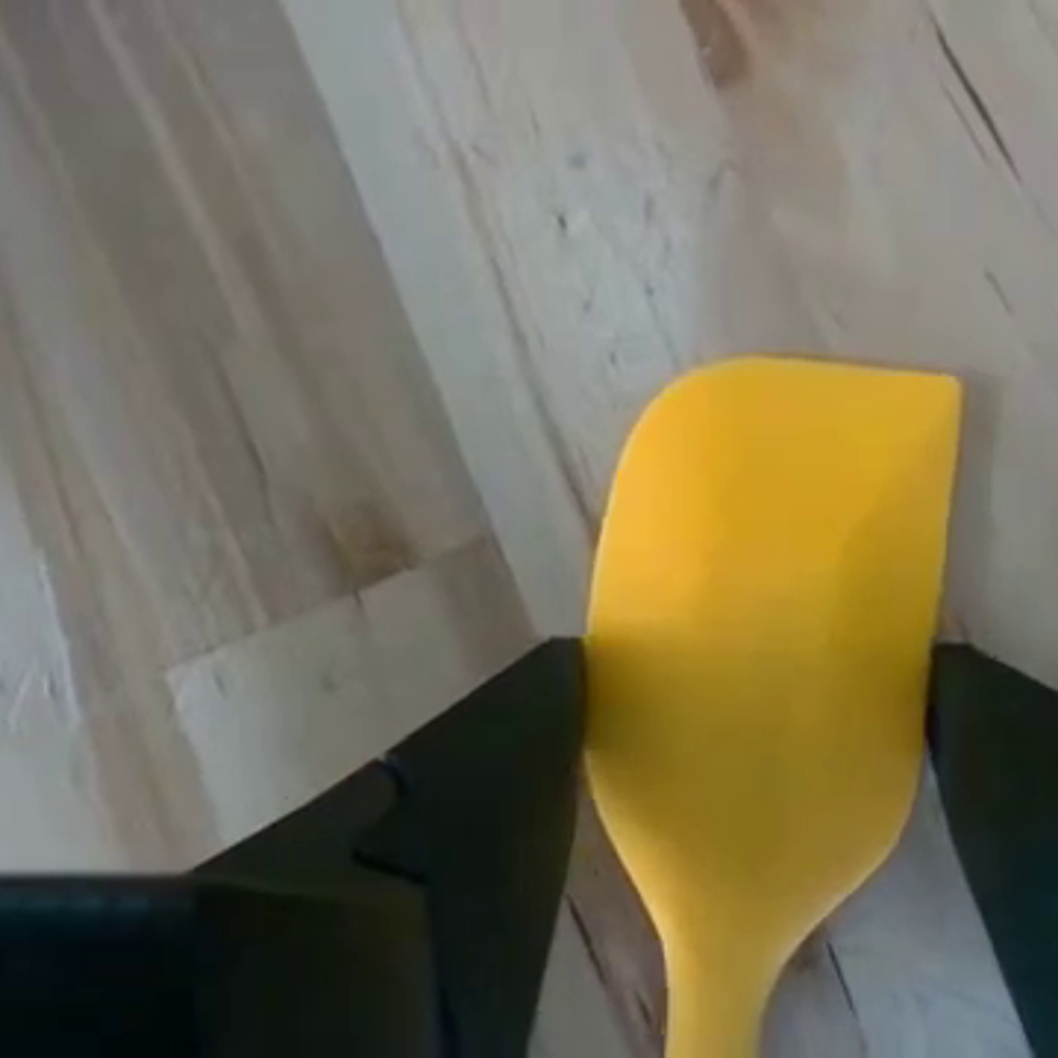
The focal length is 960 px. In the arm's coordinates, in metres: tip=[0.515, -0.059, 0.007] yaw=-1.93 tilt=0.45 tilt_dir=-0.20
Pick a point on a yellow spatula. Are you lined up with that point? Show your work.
Yellow spatula: pixel (774, 633)
Going straight down, the gripper lands at: (759, 704)
Gap right in the picture ≈ 0.001 m
Gap up in the picture ≈ 0.009 m
Picture right, in the arm's axes = (cos(yaw), sin(yaw)) = (cos(-1.93), sin(-1.93)) = (-0.352, -0.936)
Picture up, in the arm's axes = (-sin(yaw), cos(yaw)) = (0.936, -0.352)
Move = gap right × picture right + gap up × picture up = 0.001 × (-0.352, -0.936) + 0.009 × (0.936, -0.352) = (0.008, -0.004) m
New position = tip + move = (0.515, -0.059) + (0.008, -0.004) = (0.523, -0.063) m
Length of the move = √(0.008² + (-0.004)²) = 0.009 m
Lined up (within 0.02 m)? 0.009 < 0.02, so yes
